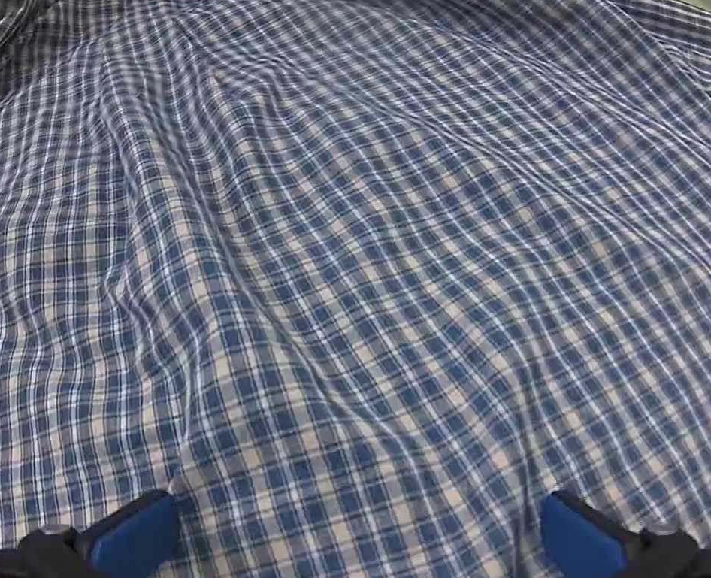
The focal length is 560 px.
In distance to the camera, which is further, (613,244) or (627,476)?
(613,244)

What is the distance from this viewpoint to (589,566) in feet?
0.299

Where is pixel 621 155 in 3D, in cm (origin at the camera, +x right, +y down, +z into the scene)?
(12.0, -6.4, 23.0)

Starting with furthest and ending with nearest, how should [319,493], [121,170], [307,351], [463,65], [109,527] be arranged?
[463,65], [121,170], [307,351], [319,493], [109,527]

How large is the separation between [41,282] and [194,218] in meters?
0.059

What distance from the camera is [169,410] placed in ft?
0.469

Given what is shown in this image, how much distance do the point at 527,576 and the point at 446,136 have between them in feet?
0.555

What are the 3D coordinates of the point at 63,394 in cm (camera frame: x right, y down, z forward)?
(-8.8, 3.0, 15.0)

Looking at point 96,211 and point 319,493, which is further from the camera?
point 96,211

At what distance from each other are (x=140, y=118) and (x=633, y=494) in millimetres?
230

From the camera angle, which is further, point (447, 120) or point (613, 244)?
point (447, 120)

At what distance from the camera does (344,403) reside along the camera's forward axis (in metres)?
0.151

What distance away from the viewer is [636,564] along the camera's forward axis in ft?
0.225

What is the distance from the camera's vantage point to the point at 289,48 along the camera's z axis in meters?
0.278

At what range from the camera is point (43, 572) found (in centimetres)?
6.5

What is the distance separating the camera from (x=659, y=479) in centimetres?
14.1

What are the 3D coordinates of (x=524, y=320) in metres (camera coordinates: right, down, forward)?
(0.053, 0.009, 0.171)

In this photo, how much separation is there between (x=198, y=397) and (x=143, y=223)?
0.068m

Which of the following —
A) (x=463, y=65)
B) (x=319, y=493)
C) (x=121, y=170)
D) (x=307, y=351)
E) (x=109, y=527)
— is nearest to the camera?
(x=109, y=527)

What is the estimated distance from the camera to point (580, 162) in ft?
0.737

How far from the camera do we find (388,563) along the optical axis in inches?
4.89

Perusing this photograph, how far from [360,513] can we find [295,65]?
0.221 metres

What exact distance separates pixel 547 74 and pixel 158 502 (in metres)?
0.265
